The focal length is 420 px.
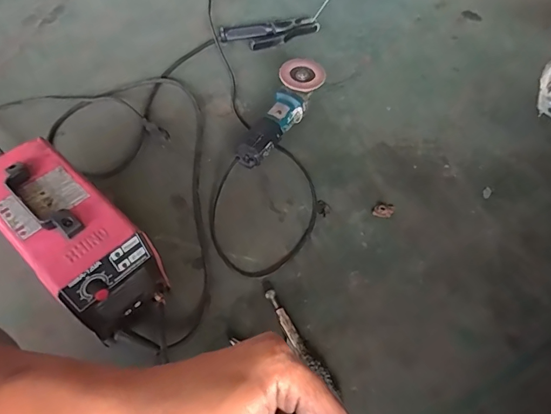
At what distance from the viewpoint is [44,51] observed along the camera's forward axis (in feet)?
3.415

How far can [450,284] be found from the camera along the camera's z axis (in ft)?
2.486

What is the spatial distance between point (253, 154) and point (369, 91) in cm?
38.2

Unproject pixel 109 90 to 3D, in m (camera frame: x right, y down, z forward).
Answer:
(-0.398, -0.279, 1.013)

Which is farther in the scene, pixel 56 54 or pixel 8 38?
pixel 8 38

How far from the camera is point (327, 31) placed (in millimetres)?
1130

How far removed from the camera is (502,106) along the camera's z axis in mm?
988

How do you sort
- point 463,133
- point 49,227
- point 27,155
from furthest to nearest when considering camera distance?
point 463,133 > point 27,155 > point 49,227

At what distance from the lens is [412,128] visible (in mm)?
963

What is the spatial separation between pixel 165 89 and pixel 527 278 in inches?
33.48

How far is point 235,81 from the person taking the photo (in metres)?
1.028

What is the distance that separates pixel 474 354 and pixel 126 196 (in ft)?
2.269

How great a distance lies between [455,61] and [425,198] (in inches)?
17.93

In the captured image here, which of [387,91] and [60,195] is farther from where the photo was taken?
[387,91]

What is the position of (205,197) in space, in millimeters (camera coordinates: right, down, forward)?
(-139, -20, 834)

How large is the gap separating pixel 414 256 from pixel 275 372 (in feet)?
2.055

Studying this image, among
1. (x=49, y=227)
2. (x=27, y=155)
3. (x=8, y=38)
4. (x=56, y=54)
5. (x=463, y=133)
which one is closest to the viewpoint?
(x=49, y=227)

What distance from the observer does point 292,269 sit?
0.763m

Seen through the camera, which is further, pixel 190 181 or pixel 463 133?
pixel 463 133

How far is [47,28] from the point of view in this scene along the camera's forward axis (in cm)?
114.1

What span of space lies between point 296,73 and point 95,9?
0.652 m

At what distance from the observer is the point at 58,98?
983mm

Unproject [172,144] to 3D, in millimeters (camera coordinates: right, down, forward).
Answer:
(-216, -131, 891)
